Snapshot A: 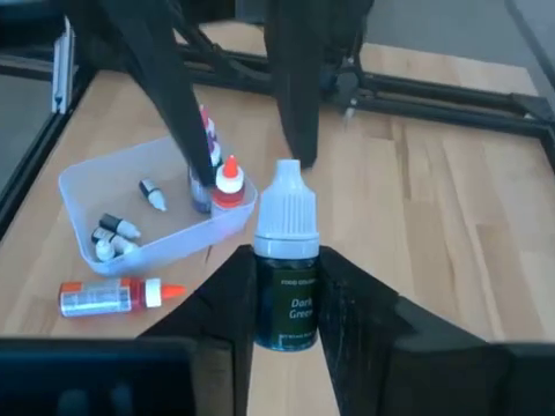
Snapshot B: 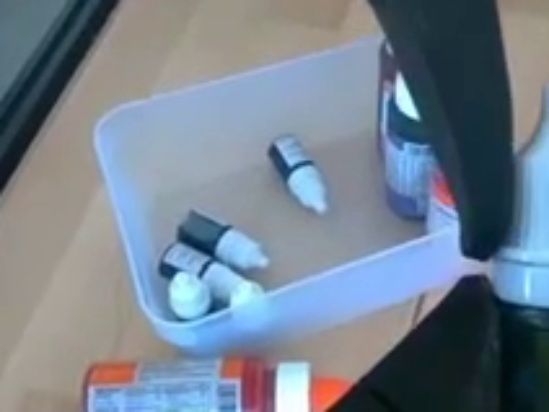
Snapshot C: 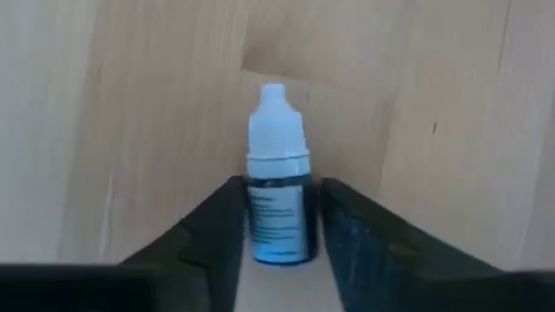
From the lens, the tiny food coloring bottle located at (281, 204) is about 3.6 inches away.
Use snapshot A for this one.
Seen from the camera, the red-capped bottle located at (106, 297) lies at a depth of 13.7 inches.
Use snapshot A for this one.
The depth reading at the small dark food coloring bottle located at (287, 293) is 3.8 inches.
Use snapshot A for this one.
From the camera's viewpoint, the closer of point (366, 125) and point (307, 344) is point (307, 344).
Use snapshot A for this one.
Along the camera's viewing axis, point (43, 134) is 19.1 inches out.
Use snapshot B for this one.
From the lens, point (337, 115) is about 19.4 inches away.
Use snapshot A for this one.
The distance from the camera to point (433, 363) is 1.9 inches.
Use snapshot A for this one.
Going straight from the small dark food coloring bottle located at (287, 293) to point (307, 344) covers 0.6 inches.
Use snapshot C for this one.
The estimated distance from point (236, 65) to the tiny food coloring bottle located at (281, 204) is 1.7 inches.
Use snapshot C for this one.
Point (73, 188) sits 4.1 inches from the camera.
